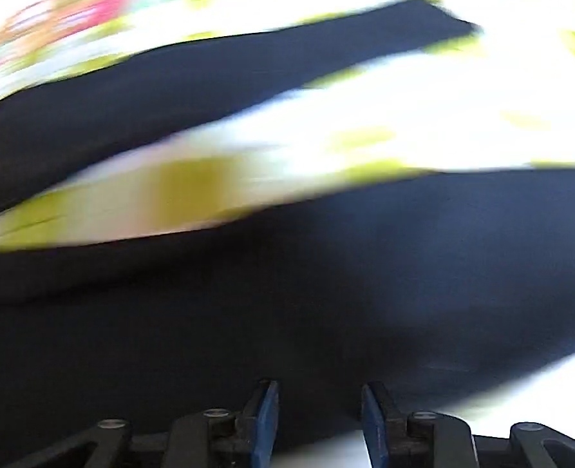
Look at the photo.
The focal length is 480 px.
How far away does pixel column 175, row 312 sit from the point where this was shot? 22.4 centimeters
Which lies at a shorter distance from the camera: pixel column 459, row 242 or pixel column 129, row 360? pixel column 129, row 360
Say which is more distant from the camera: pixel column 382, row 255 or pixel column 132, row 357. pixel column 382, row 255
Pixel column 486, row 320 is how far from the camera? 19.5 centimeters
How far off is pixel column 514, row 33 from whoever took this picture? 36.4 centimeters
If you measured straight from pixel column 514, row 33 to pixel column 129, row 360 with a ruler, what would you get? 39.1 centimeters
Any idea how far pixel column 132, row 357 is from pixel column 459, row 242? 16.2 centimeters
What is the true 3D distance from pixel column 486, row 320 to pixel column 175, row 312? 14.4 centimeters
